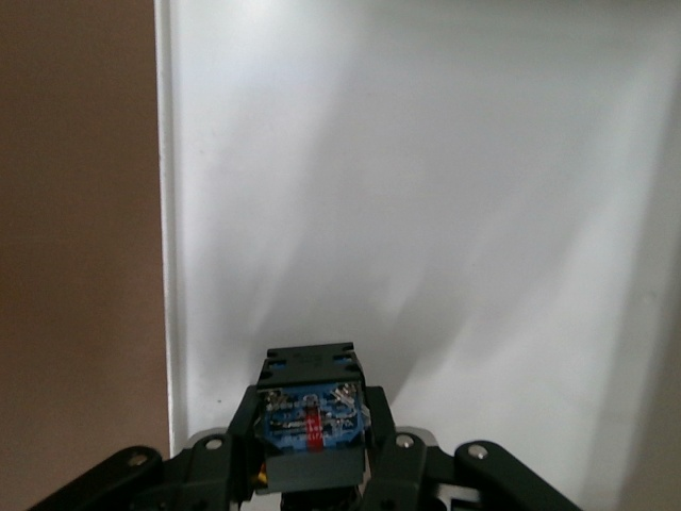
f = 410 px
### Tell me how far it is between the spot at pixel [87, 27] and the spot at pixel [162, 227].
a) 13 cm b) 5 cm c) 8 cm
c

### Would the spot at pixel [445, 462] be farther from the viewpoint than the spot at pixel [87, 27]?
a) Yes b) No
b

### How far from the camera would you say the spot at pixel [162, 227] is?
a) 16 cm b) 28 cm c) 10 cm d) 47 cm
a

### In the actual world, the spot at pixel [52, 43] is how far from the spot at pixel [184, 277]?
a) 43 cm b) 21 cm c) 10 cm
c

